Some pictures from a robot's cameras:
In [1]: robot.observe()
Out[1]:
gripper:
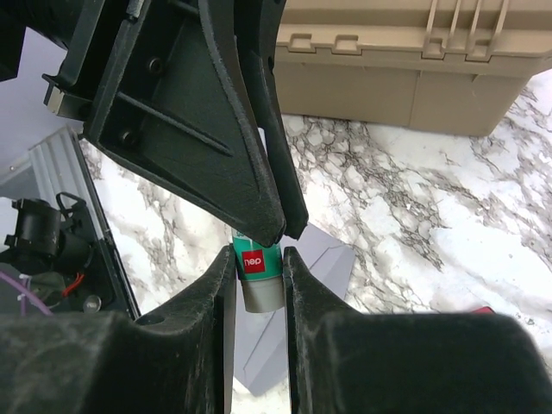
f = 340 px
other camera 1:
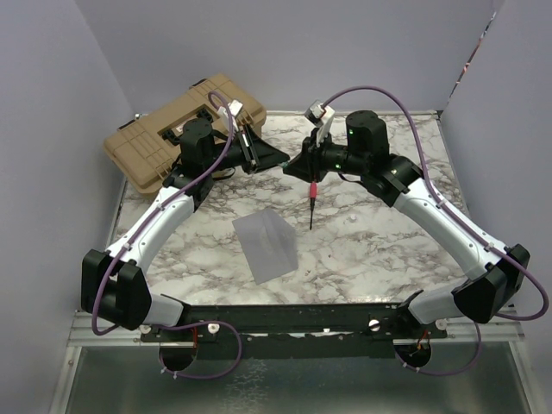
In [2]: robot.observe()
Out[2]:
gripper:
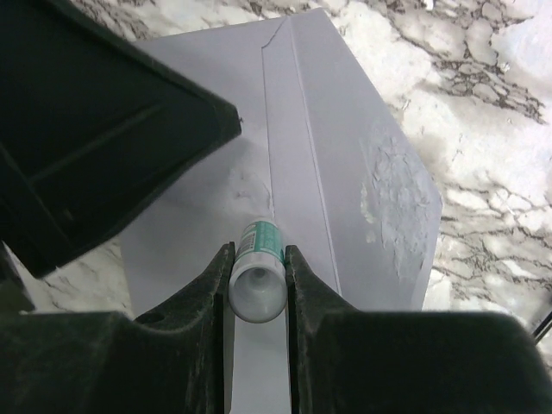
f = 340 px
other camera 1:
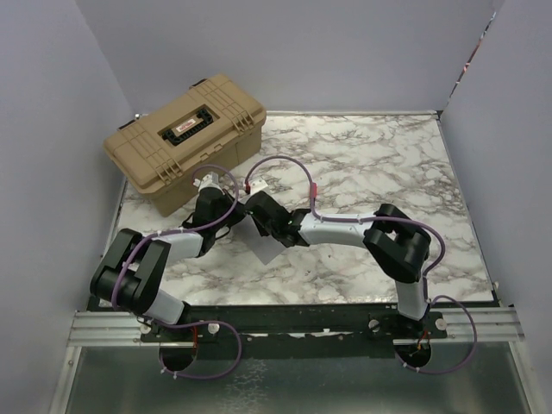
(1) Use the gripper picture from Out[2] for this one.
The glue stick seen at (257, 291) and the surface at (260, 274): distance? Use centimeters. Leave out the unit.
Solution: 0.6
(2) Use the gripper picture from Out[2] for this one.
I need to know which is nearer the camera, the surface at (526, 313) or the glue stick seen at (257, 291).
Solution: glue stick seen at (257, 291)
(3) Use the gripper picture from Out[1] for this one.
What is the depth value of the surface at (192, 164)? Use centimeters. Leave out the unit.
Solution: 13.2
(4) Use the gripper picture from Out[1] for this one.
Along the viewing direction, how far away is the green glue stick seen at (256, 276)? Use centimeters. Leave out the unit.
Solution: 13.2
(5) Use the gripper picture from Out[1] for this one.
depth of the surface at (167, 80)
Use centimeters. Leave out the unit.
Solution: 13.2
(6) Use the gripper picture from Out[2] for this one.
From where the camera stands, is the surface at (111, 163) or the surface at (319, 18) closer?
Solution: surface at (111, 163)
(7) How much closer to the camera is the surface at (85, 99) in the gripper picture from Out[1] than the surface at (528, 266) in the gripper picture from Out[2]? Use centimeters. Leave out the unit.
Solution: 5.8
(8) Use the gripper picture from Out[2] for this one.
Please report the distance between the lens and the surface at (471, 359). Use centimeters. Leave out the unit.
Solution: 3.1
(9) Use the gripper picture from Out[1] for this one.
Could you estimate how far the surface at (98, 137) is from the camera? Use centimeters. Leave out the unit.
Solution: 12.8
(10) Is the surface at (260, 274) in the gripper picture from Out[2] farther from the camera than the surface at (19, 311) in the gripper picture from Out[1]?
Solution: No
